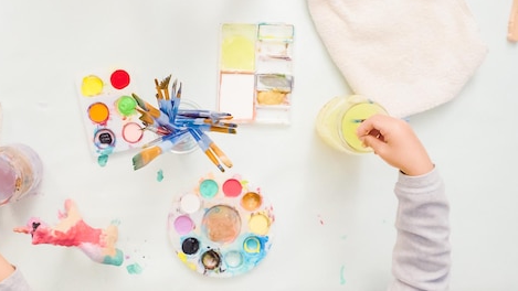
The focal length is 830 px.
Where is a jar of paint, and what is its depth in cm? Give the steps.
Pixel: (346, 121)
Edges: (326, 142), (368, 98)
Apparent span = sqrt((368 - 326)^2 + (142 - 98)^2) = 61 px
Real span ≈ 9.5 cm
Distance from the camera = focal length * real span / apparent span = 830 * 9.5 / 61 = 129.3 cm
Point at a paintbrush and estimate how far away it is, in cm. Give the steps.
Pixel: (156, 150)
Edges: (133, 164), (186, 131)
Apparent span = sqrt((186 - 133)^2 + (164 - 131)^2) = 62 px
Real span ≈ 8.9 cm
Distance from the camera = focal length * real span / apparent span = 830 * 8.9 / 62 = 119.1 cm
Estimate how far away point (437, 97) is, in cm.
133.1
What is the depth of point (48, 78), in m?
1.358
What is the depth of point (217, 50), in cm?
135.3
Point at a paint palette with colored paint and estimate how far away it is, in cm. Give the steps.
Pixel: (221, 227)
Edges: (168, 234), (274, 219)
Apparent span = sqrt((274 - 168)^2 + (234 - 219)^2) = 107 px
Real span ≈ 17.3 cm
Distance from the camera = focal length * real span / apparent span = 830 * 17.3 / 107 = 134.2 cm
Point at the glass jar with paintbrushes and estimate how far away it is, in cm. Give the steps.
Pixel: (179, 126)
Edges: (137, 110), (231, 162)
Apparent span = sqrt((231 - 137)^2 + (162 - 110)^2) = 107 px
Real span ≈ 15.7 cm
Distance from the camera = focal length * real span / apparent span = 830 * 15.7 / 107 = 121.8 cm
